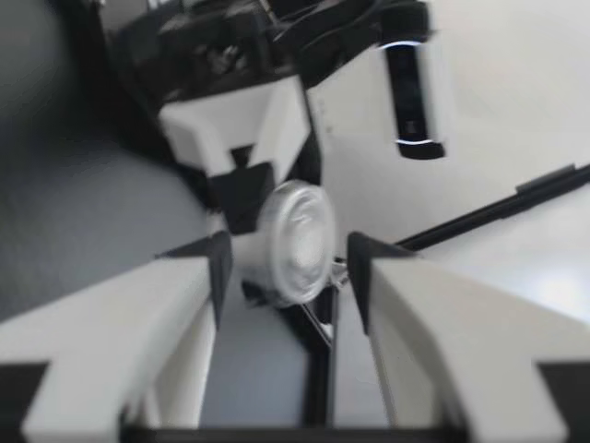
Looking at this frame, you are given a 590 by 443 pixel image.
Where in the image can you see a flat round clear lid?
(298, 235)

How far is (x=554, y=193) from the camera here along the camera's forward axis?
79.8 cm
